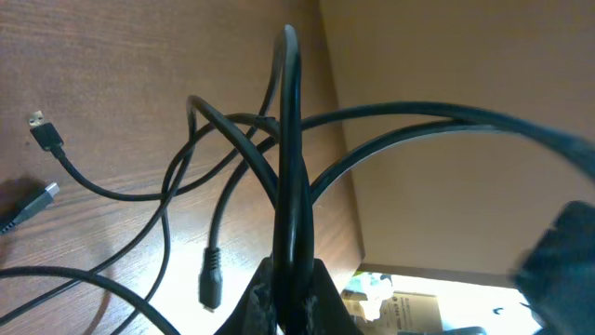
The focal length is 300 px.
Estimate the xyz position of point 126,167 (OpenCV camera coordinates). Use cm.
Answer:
(-19.0, -0.1, 33.4)

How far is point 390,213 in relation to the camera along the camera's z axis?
86.6 centimetres

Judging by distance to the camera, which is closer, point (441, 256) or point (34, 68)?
point (34, 68)

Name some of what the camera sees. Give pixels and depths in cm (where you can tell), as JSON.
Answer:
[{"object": "cables", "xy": [290, 167]}, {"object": "small metallic plug", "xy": [37, 121], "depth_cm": 26.9}]

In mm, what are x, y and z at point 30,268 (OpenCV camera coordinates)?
(-227, 85, 254)

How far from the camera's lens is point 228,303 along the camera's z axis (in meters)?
0.44

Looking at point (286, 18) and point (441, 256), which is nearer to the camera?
point (286, 18)

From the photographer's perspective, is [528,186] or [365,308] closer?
[528,186]

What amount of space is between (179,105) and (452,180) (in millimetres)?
675

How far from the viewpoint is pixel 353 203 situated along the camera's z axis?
883mm

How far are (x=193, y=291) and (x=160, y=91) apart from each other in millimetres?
260

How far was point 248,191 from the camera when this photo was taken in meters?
0.50

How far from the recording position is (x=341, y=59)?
84.1 centimetres

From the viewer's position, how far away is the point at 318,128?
73.8cm

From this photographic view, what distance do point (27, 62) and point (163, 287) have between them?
0.26 metres

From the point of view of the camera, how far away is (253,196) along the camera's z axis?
0.51 meters

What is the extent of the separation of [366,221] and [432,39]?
519 millimetres

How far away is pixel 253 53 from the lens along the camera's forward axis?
54.9 cm
